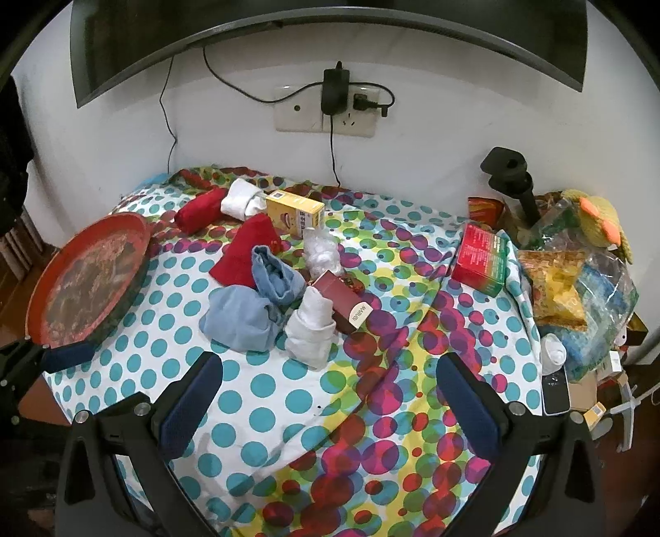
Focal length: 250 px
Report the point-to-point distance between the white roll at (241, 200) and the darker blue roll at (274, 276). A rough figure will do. About 188 millimeters, straight-line.
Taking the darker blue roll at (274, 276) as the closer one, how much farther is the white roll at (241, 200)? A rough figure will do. Depth difference is 119 millimeters.
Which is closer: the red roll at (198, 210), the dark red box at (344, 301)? Should be the dark red box.
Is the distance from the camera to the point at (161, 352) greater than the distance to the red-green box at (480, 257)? No.
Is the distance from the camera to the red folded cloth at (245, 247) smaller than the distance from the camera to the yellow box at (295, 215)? Yes.
